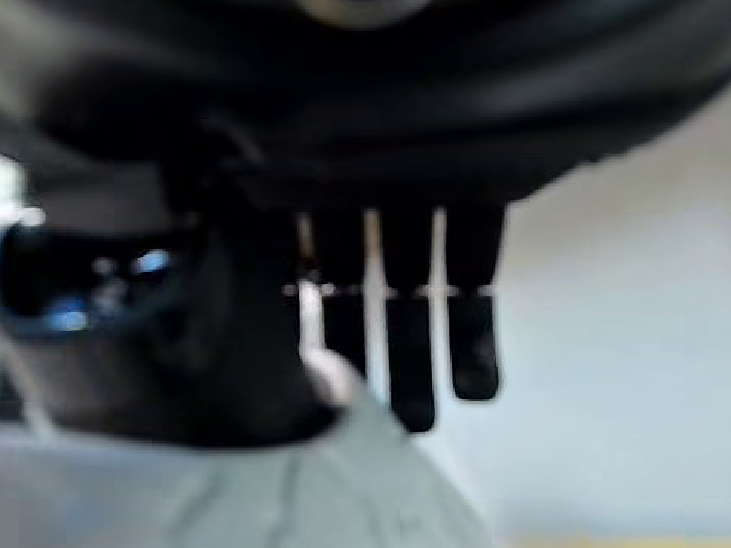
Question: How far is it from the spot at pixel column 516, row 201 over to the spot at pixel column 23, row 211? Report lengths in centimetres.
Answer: 6.7

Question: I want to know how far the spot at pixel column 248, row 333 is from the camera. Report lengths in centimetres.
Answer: 6.4

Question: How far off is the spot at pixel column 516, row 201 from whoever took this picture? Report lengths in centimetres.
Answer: 7.1

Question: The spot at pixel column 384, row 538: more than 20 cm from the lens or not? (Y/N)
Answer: N

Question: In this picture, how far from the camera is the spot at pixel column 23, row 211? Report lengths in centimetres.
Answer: 5.7

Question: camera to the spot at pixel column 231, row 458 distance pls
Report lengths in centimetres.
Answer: 6.3

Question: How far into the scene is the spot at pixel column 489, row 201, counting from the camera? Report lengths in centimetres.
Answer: 6.9

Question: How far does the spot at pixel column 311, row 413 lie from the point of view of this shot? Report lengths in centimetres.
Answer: 7.3

